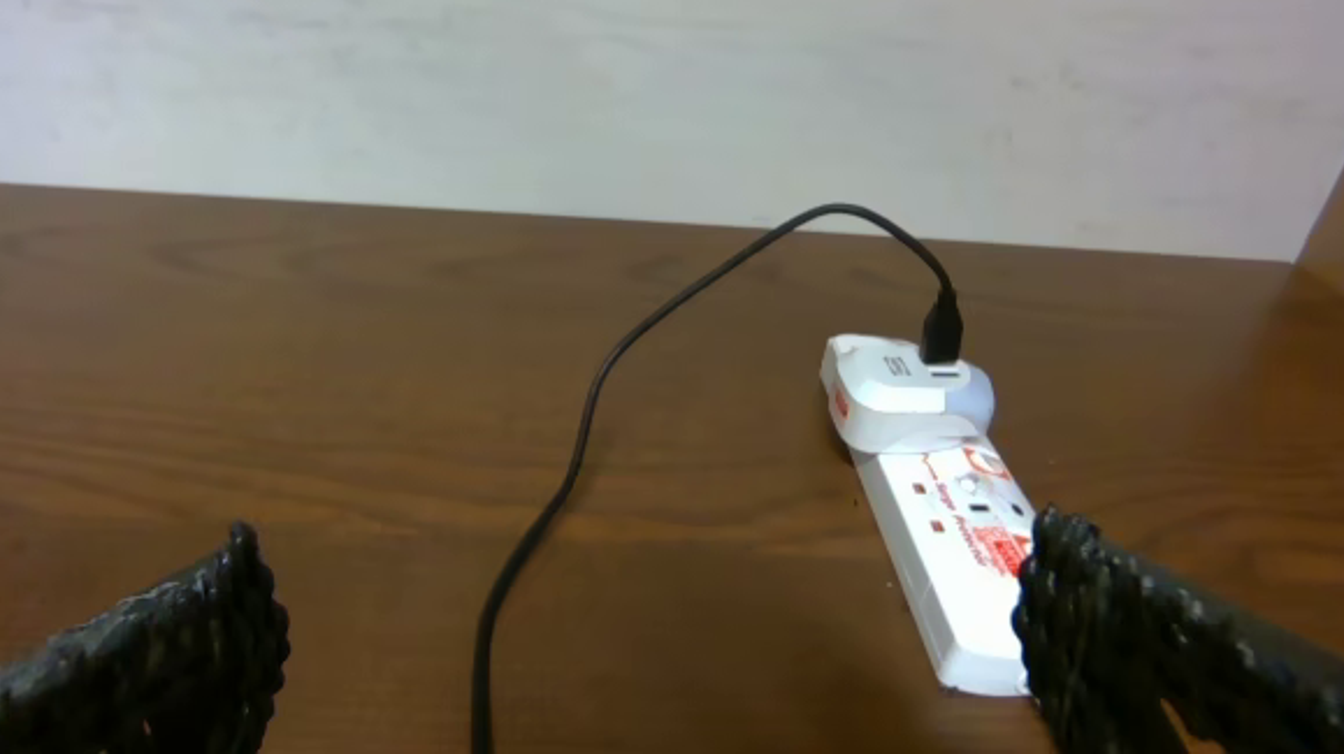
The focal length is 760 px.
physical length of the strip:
15.5 centimeters.
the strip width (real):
6.3 centimeters.
